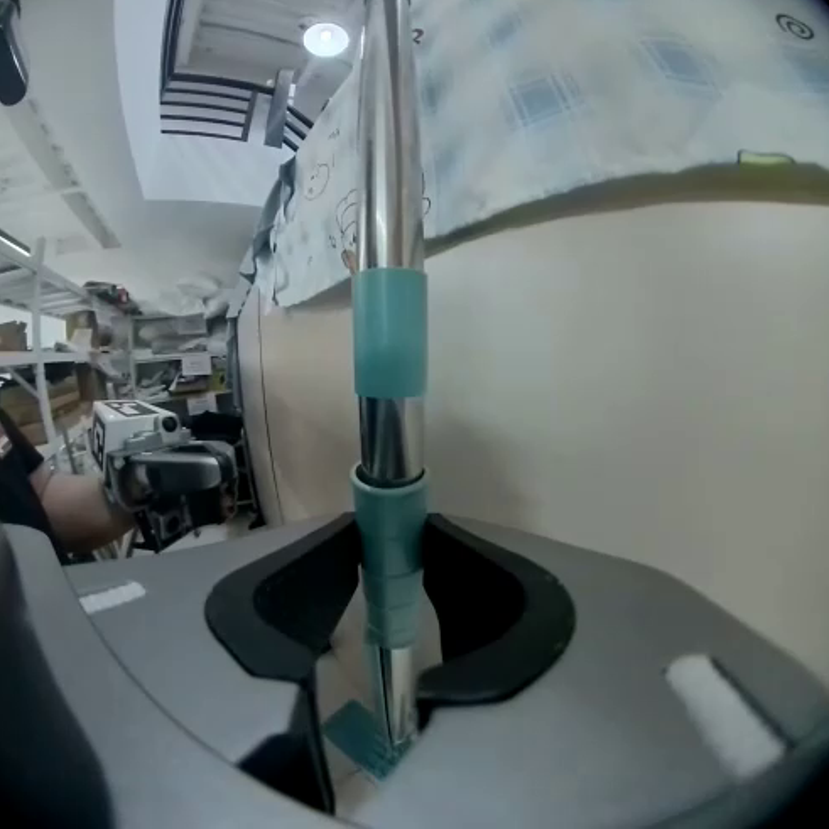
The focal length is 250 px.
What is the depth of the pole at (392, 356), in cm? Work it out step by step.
Real span ≈ 2.7 cm
Edges: (355, 356), (426, 356)
Span in the image = 426 - 355 = 71 px
Distance = focal length * real span / span in the image = 250 * 2.7 / 71 = 9.5 cm
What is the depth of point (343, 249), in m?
0.25
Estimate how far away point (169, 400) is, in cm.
233.0
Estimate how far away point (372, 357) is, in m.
0.09
